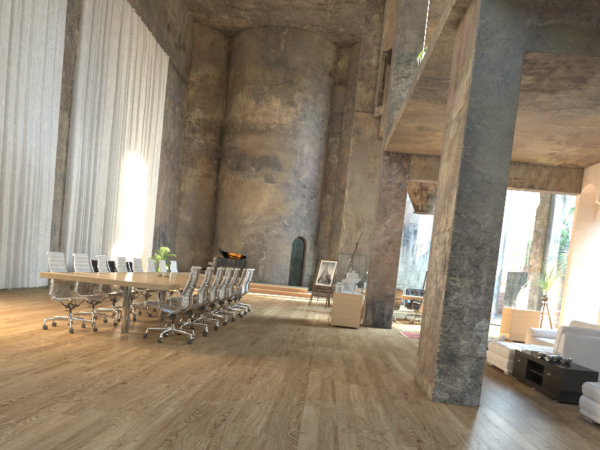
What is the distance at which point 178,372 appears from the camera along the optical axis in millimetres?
5614

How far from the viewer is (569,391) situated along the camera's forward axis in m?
6.10

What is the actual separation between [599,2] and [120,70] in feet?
51.2

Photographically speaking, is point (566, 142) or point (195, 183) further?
point (195, 183)

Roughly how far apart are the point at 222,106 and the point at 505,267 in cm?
1694

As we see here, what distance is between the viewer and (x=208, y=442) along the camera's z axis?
3508 millimetres

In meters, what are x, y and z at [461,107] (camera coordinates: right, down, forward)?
(1.54, -1.10, 6.00)

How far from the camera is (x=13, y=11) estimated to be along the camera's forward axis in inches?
501

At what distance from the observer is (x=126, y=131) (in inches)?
771

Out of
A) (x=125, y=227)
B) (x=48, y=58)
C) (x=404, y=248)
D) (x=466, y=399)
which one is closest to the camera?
(x=466, y=399)

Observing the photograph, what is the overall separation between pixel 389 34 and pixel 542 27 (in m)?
15.2

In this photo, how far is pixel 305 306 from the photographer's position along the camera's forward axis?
18.3m

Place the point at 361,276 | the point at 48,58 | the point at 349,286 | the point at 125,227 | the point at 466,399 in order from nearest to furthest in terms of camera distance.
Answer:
the point at 466,399
the point at 48,58
the point at 125,227
the point at 349,286
the point at 361,276

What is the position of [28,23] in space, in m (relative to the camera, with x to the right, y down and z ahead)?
(-5.81, -4.26, 13.37)

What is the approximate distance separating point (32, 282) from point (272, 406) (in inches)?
433

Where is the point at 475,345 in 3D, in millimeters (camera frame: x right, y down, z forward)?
(1642, 1126, 5527)

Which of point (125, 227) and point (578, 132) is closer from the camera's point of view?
point (578, 132)

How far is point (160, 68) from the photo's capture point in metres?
22.9

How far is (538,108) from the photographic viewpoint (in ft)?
30.8

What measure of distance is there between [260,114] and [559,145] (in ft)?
57.7

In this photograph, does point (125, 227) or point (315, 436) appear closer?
point (315, 436)

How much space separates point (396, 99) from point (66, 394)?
10.7m

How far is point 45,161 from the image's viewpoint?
46.7ft
